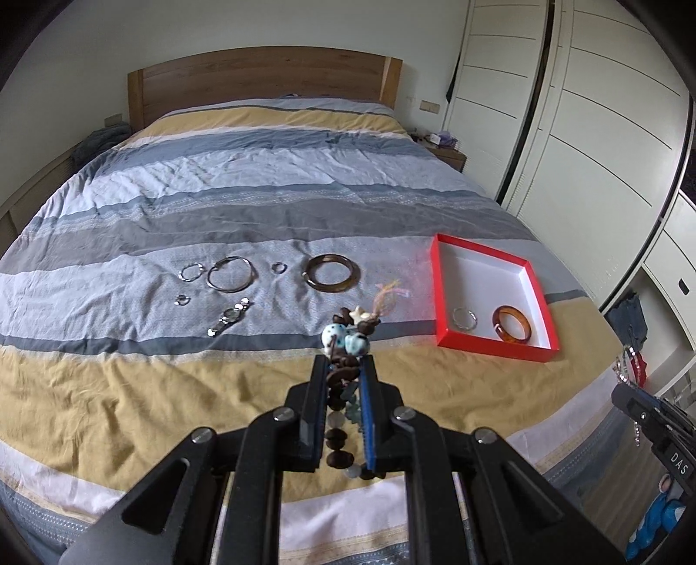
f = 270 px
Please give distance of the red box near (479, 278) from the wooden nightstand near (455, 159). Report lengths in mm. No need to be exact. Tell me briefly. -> About 1589 mm, straight-line.
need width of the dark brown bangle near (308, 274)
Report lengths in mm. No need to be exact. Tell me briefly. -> About 85 mm.
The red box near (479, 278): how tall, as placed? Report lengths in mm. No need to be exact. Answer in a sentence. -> I'd say 38 mm.
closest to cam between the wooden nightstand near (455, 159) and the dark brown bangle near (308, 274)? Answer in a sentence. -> The dark brown bangle is closest.
